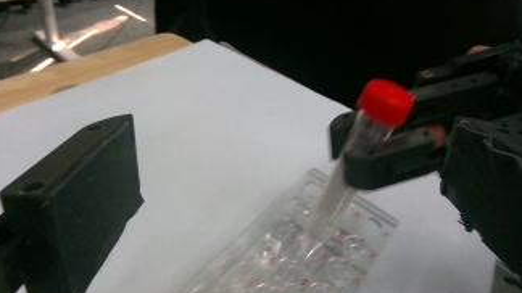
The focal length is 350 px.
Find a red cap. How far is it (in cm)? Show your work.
Pixel: (387, 99)
Edge pixels: (363, 90), (408, 112)
Apparent size = sqrt((408 - 363)**2 + (112 - 90)**2) = 50 px
Real size ~ 2.1 cm
Depth = focal length * real size / apparent size = 350 * 2.1 / 50 = 14.7 cm
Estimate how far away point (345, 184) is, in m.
0.171
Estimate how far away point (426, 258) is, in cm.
32.2
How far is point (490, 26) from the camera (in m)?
0.792
